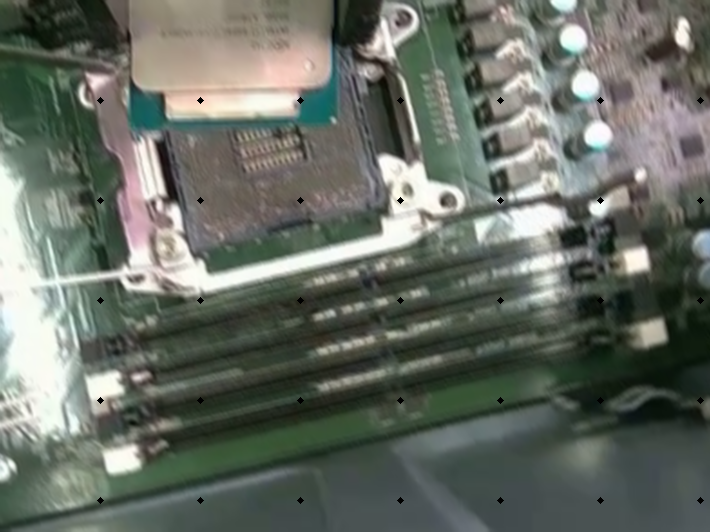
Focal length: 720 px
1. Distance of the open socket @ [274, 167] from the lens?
212 mm
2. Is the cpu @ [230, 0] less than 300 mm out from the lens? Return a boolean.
true
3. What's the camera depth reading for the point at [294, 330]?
210 mm
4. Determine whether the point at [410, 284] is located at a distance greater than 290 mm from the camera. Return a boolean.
false
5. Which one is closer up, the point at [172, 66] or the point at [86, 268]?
the point at [172, 66]
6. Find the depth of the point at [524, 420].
208 mm
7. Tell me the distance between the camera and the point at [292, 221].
211 mm
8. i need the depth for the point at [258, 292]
210 mm
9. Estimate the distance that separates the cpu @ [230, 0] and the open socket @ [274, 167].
66 mm
